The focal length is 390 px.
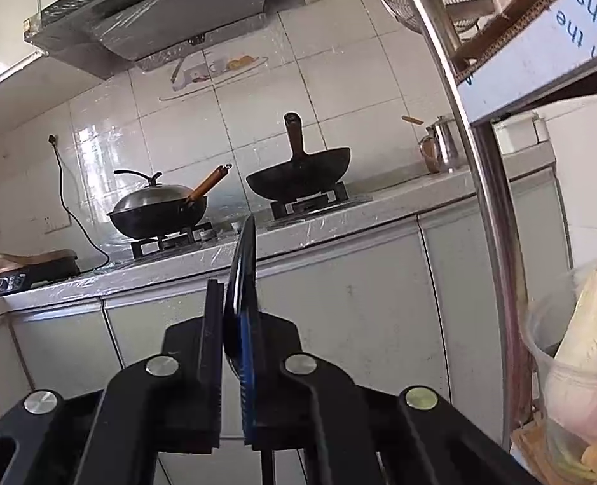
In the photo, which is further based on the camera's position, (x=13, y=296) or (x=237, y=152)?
(x=237, y=152)

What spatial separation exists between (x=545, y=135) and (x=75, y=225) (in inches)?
66.96

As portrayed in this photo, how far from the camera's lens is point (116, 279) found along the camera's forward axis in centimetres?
88.2

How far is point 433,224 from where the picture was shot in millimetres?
820

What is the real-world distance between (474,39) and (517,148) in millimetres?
658

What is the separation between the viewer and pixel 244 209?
1415 mm

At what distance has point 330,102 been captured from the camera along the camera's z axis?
1350 mm

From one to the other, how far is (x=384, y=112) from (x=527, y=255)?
760 millimetres

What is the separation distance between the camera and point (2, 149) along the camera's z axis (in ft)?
4.80

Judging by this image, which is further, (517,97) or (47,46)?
(47,46)

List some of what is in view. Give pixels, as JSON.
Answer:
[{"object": "black spoon", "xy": [244, 271]}]

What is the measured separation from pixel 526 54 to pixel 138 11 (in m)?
1.21

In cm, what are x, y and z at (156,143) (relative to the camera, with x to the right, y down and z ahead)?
(-54.8, -38.1, 141.1)

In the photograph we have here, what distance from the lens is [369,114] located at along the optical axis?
1.34 meters

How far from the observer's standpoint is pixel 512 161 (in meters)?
0.79

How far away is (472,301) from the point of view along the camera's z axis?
0.83m

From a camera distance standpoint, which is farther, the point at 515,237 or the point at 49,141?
the point at 49,141

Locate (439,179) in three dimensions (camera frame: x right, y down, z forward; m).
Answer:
(0.316, -0.129, 0.822)
